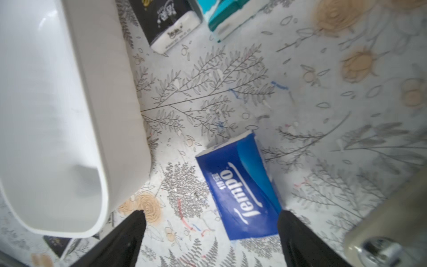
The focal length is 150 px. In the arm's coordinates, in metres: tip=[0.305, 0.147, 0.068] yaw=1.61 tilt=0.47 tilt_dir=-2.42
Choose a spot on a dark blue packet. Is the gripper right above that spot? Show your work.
Dark blue packet: at (240, 186)
Where the gripper would land: (222, 198)
Error right in the image ≈ 0.013 m
Error up in the image ≈ 0.011 m
Image right, in the arm's axes = (cos(yaw), sin(yaw)) = (cos(1.61), sin(1.61)) = (-0.039, 0.999)
Image up, in the arm's axes = (-sin(yaw), cos(yaw)) = (-0.999, -0.039)
Move = error right * image right + error up * image up = 0.013 * (-0.039, 0.999) + 0.011 * (-0.999, -0.039) = (-0.011, 0.013) m
Target = tip + move = (0.305, 0.147) + (-0.011, 0.013) = (0.294, 0.160) m
Distance to move = sqrt((-0.011)^2 + 0.013^2) = 0.017 m
Lined up (within 0.02 m)? 0.017 < 0.02, so yes
